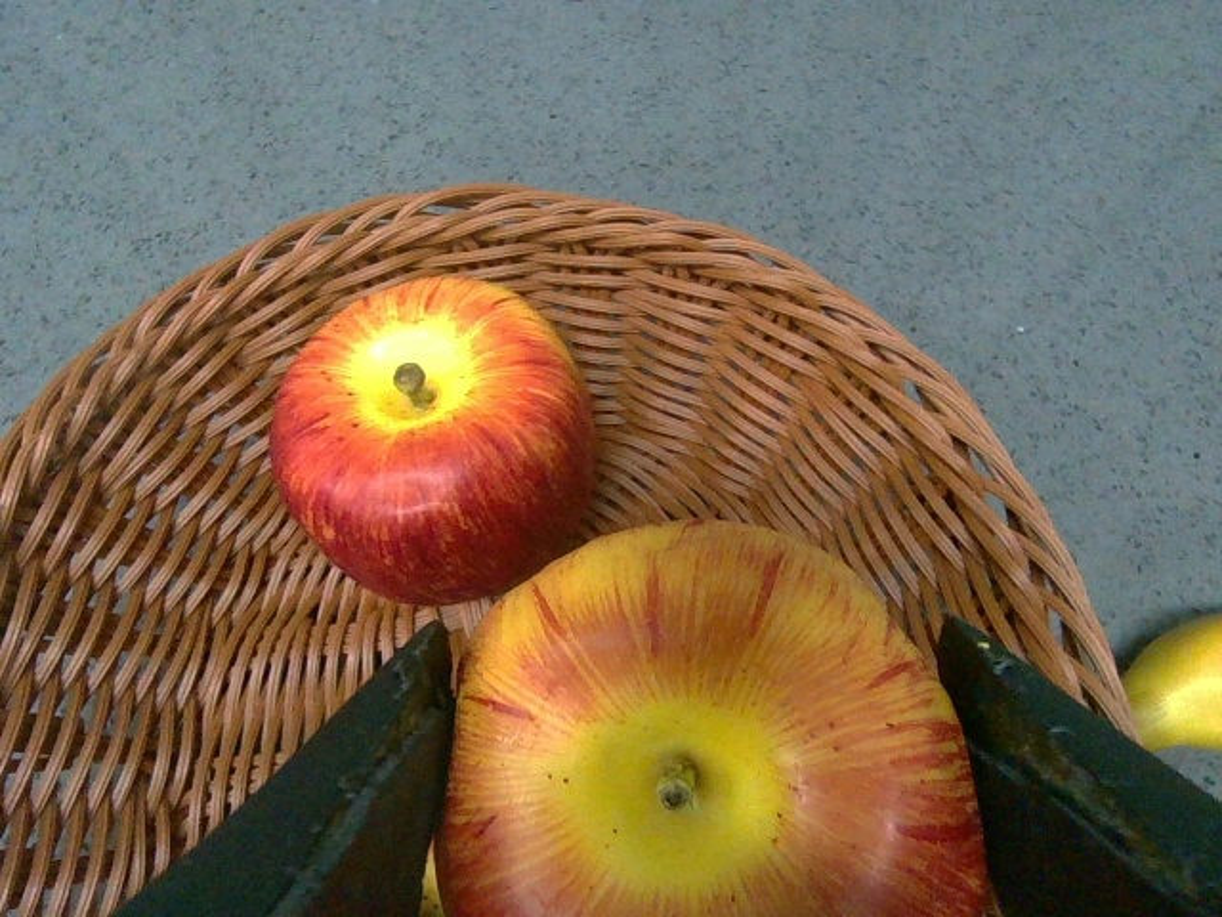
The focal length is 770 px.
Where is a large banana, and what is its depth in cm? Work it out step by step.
Pixel: (1173, 679)
Edges: (1172, 627), (1172, 746)
Span in the image = 746 - 627 = 119 px
Real span ~ 3.1 cm
Depth = focal length * real span / span in the image = 770 * 3.1 / 119 = 20.1 cm
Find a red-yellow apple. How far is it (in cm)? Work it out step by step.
Pixel: (434, 419)
Edges: (298, 521), (573, 364)
Span in the image = sqrt((573 - 298)**2 + (521 - 364)**2) = 317 px
Real span ~ 6.6 cm
Depth = focal length * real span / span in the image = 770 * 6.6 / 317 = 16.0 cm
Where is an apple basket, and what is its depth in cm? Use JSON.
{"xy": [184, 639], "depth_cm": 19.5}
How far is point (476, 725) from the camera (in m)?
0.086
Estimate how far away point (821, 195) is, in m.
0.291
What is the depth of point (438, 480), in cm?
14.9
